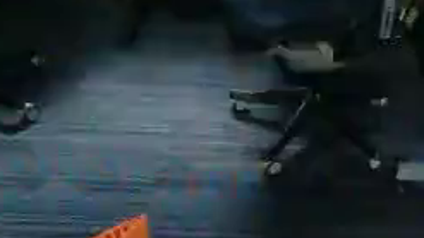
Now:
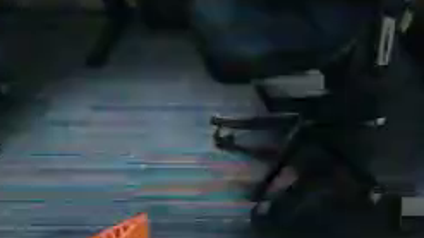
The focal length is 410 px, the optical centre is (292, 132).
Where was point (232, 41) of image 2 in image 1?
[255, 15]
